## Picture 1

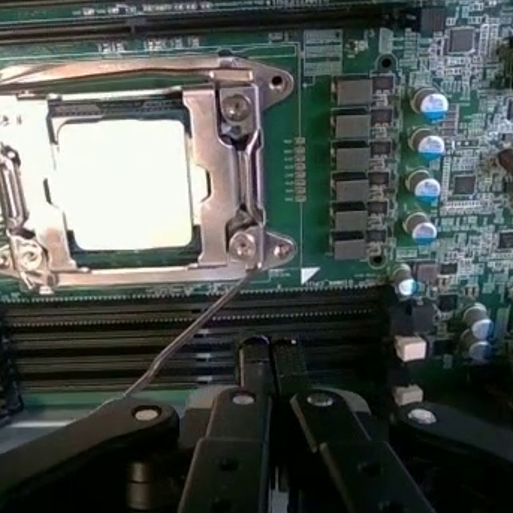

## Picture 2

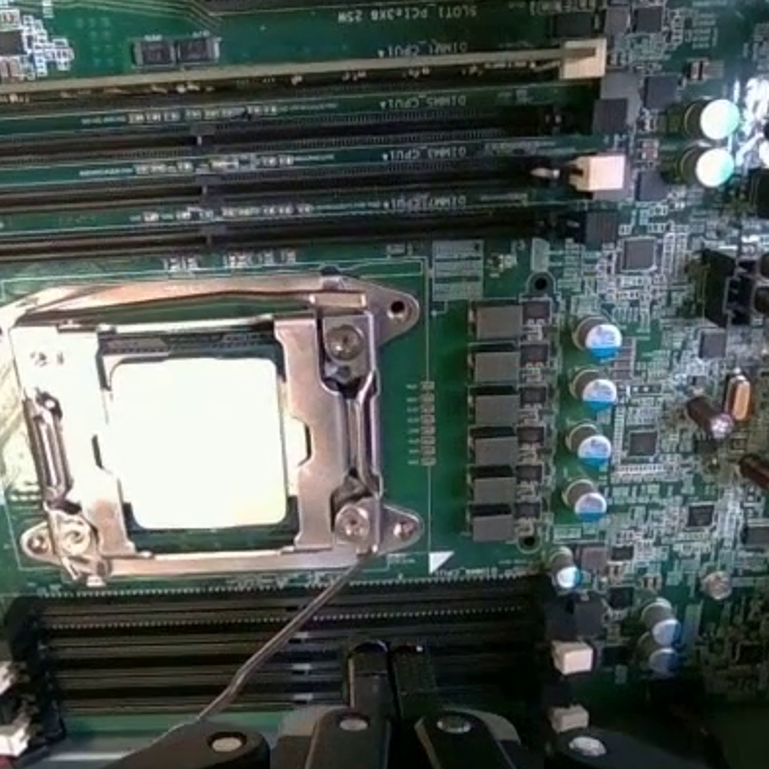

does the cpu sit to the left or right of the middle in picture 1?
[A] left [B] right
A
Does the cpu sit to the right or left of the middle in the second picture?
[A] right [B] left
B
